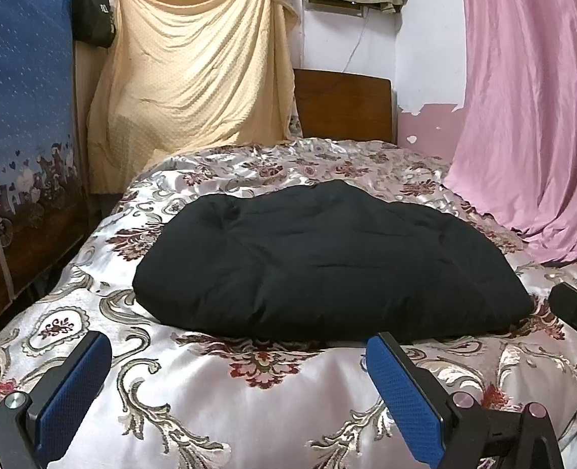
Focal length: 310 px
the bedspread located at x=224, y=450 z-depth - 14.0 cm
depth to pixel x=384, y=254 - 34.1 cm
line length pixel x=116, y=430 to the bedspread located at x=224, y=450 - 6.4 cm
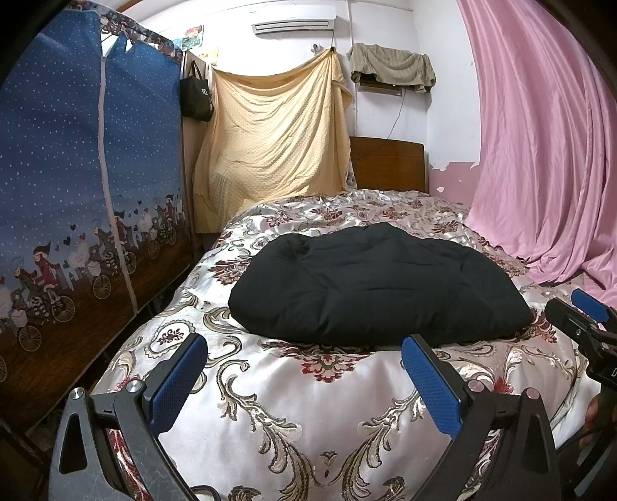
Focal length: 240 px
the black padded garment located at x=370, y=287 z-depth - 31.2 cm
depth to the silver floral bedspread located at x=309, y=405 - 17.0 cm
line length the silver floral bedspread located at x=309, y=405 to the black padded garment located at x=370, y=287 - 18.6 cm
